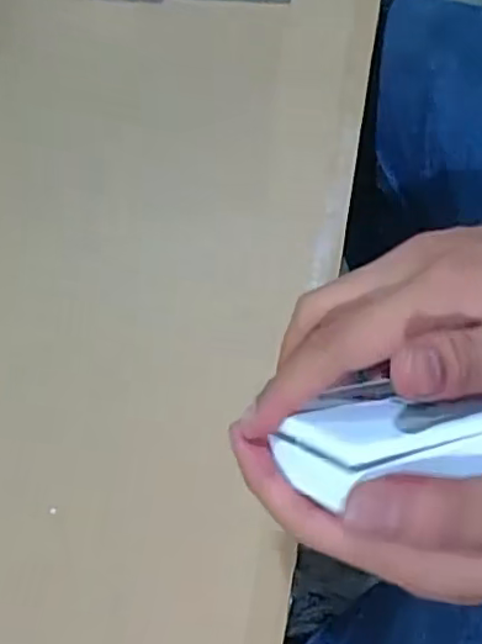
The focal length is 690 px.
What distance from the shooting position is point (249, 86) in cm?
50.2

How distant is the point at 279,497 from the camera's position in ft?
0.870

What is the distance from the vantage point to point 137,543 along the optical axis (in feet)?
1.344

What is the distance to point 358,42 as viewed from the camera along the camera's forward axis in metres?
0.460

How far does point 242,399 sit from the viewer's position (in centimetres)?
43.0

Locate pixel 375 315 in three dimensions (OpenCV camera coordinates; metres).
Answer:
(0.049, -0.003, 0.246)

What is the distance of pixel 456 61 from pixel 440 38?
2.7cm

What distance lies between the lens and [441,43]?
0.480m

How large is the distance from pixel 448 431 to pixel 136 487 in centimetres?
23.3

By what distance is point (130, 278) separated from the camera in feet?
1.578

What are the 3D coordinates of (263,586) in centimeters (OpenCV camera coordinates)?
(1.4, 14.8, 39.8)

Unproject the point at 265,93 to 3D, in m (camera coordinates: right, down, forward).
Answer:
(0.020, -0.168, 0.500)

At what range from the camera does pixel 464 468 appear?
9.21 inches

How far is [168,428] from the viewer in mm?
427
